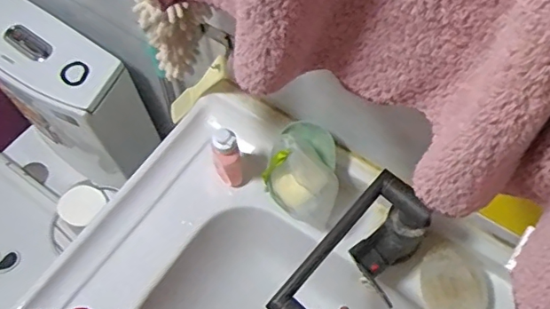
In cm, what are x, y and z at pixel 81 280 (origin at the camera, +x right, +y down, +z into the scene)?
(-24.9, 16.1, 66.1)

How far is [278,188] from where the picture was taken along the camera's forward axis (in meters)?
0.668

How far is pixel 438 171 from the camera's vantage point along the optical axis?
0.304m

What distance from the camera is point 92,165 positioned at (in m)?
1.224

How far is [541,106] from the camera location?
9.18 inches

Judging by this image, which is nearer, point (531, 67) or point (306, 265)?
point (531, 67)

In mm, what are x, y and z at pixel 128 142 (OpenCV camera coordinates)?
(-346, -28, 1213)

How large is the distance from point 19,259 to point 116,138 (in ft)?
1.088

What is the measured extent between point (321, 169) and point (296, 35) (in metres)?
0.351

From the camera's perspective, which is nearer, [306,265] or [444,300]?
[306,265]

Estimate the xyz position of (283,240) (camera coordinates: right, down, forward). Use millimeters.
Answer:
(12, 124, 743)

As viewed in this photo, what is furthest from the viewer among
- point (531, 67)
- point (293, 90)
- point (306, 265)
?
point (293, 90)

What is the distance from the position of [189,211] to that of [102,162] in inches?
22.99

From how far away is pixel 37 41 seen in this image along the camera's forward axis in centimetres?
89.2

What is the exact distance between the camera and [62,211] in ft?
2.563

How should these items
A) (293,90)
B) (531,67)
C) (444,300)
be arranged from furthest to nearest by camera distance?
1. (293,90)
2. (444,300)
3. (531,67)

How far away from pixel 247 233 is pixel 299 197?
0.356ft

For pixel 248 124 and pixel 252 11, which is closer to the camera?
pixel 252 11

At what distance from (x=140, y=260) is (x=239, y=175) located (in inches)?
6.94

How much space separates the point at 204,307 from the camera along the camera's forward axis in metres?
0.717

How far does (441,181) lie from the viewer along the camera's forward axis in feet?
1.008

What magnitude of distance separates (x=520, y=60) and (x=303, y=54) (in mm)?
153

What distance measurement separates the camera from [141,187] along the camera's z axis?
2.363 ft
